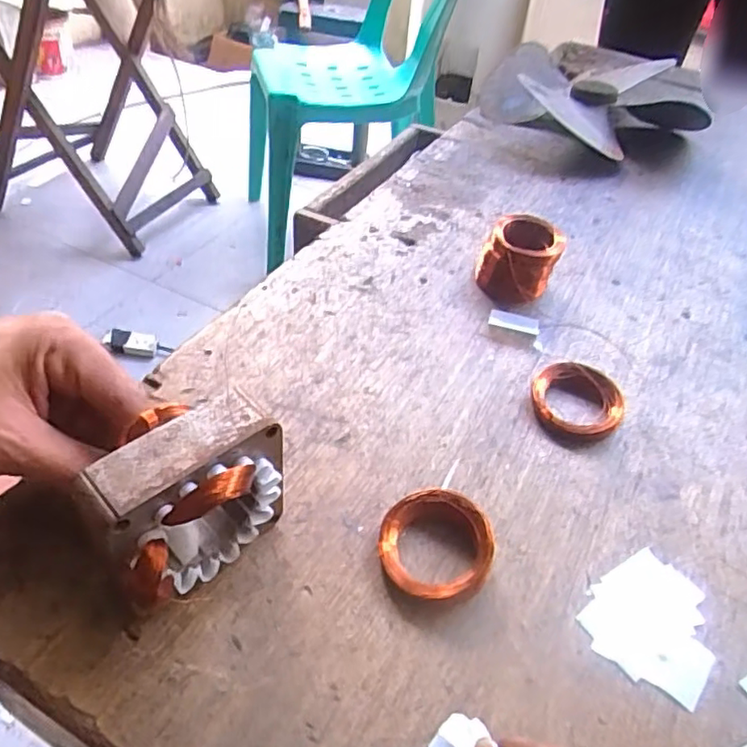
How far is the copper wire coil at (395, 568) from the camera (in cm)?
28.3
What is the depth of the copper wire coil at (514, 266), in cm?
43.2
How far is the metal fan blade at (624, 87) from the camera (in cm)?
64.7
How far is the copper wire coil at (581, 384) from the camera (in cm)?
35.8
